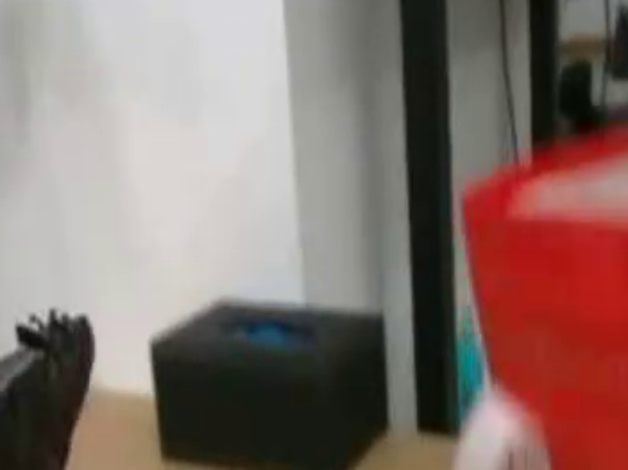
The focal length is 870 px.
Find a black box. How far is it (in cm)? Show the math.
Pixel: (263, 386)
Endpoints: (154, 379), (386, 402)
Size in the image = √((386 − 154)² + (402 − 379)²) = 233 px
Actual size ≈ 22.6 cm
Distance from the camera = focal length × actual size / size in the image = 870 × 22.6 / 233 = 84.4 cm
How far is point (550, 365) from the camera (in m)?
0.192
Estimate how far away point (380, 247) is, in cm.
105.5
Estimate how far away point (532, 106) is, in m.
1.442
